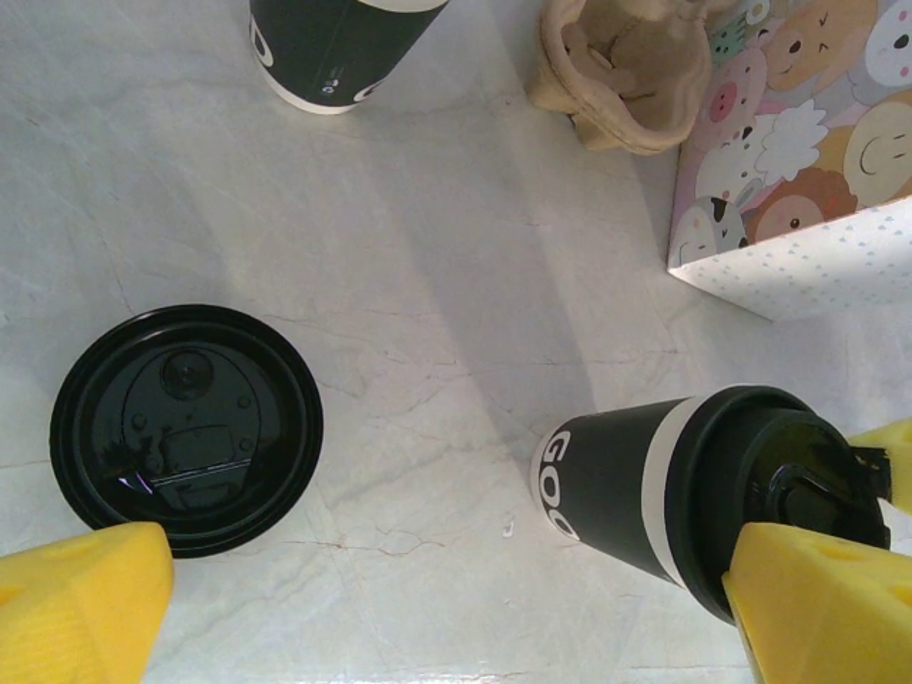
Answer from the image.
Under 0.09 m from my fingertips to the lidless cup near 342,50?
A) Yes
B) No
B
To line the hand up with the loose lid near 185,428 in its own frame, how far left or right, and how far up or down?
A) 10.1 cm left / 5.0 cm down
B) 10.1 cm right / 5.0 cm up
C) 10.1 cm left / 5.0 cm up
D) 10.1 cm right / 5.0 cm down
A
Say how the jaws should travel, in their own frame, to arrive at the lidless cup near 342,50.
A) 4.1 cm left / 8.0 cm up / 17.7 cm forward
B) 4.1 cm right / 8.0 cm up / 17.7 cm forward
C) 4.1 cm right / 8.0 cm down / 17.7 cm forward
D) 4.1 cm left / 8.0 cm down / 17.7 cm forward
A
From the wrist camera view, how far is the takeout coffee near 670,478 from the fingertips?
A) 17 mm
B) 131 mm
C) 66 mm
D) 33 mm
B
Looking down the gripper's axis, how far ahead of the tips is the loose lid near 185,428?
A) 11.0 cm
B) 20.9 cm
A
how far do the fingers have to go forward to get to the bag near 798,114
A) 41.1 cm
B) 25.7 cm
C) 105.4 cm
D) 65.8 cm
B
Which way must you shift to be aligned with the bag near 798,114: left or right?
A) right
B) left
A
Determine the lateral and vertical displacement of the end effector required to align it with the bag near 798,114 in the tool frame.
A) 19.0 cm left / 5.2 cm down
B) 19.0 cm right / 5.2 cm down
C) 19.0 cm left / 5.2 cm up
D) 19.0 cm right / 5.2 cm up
D
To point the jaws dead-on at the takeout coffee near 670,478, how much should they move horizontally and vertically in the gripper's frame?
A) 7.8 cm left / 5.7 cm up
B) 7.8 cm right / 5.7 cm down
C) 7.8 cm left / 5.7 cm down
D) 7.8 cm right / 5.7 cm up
B
